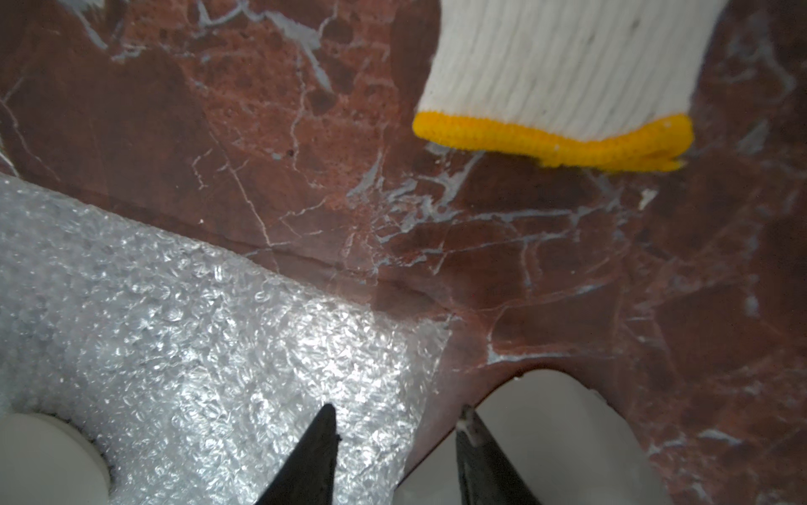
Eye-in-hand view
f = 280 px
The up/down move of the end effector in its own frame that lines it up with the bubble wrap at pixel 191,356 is 2 centimeters down.
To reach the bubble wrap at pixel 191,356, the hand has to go left.
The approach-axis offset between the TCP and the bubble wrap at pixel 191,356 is 5 centimeters.
